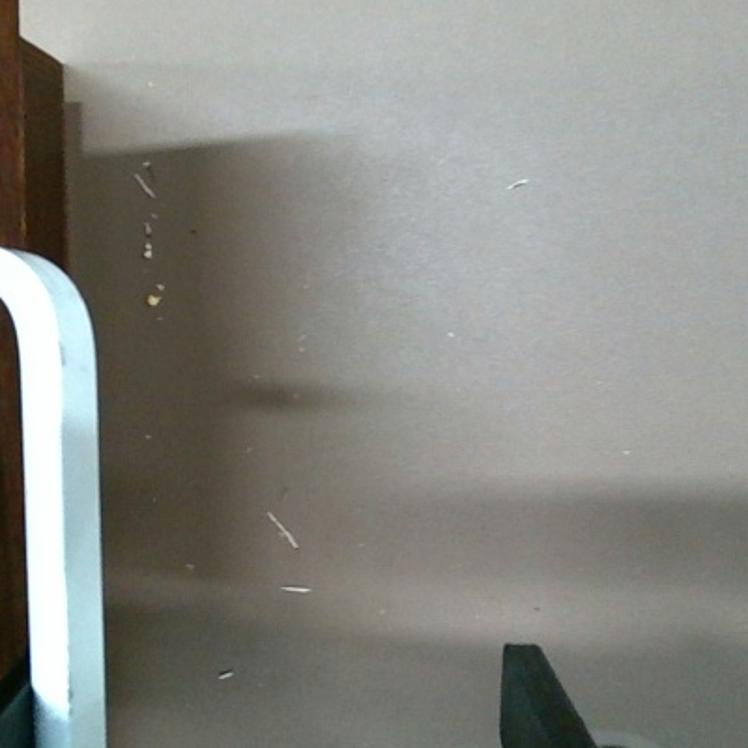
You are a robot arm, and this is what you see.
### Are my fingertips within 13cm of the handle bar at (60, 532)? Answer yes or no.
yes

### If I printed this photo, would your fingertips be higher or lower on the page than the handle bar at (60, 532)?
lower

